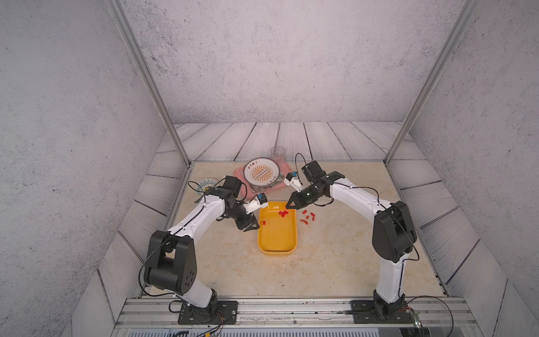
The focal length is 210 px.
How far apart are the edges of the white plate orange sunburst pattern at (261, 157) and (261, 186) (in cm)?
17.8
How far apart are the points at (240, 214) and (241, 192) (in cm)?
33.8
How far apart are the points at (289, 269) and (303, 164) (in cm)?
59.9
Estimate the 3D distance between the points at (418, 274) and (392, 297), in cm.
30.8
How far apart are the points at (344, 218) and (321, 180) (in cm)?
42.1
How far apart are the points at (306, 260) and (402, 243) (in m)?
0.438
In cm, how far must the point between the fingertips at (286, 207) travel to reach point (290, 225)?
12.4
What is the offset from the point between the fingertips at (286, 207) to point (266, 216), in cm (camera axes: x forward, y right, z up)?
12.0, -8.7, -5.9
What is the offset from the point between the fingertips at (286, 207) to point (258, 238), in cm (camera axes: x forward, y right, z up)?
-1.4, -11.6, -12.3
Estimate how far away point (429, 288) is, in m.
0.809
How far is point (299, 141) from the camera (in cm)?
117.4
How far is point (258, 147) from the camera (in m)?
1.199
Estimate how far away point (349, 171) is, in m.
1.194
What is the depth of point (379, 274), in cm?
62.1
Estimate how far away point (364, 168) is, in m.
1.215
